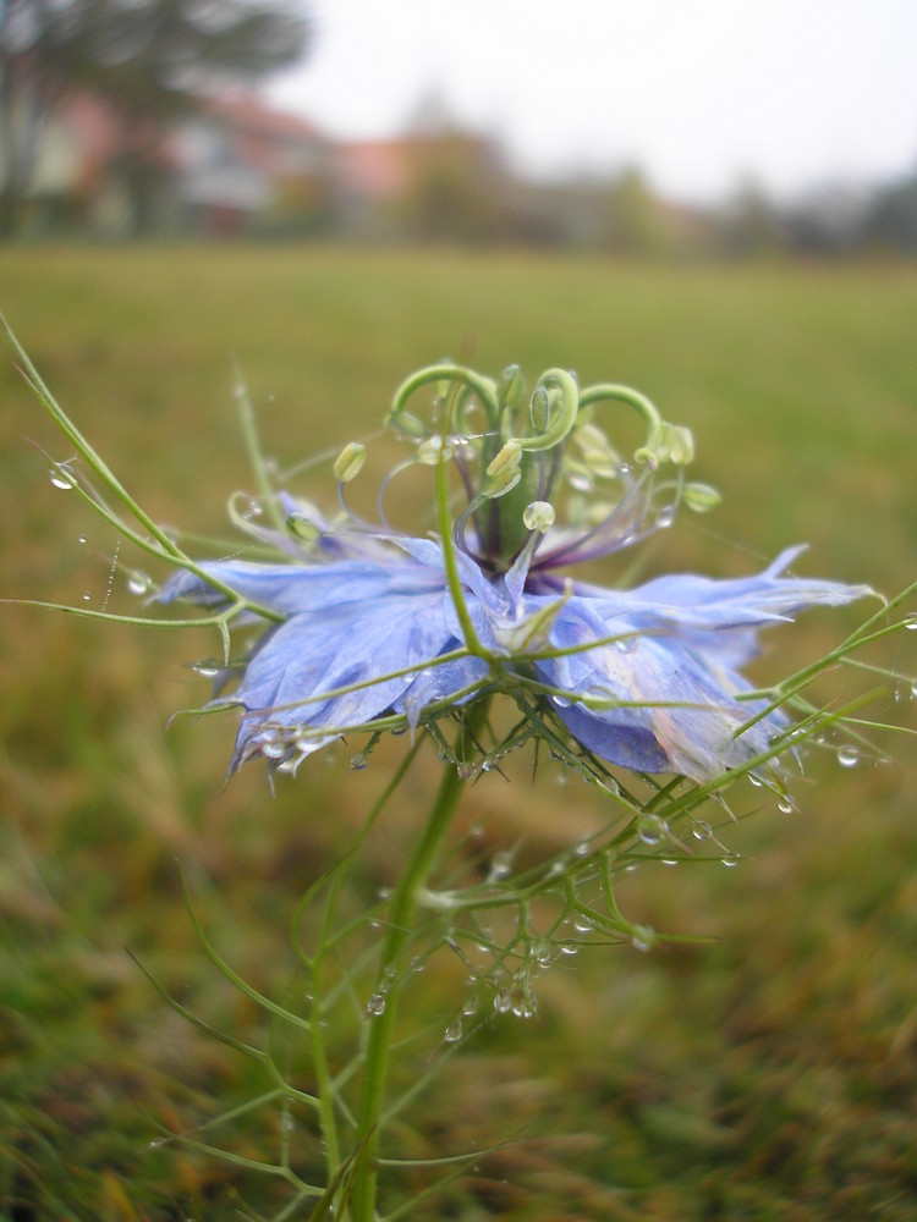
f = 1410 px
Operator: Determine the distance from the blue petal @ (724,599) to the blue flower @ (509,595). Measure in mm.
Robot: 16
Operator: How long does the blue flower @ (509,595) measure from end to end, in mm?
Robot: 40
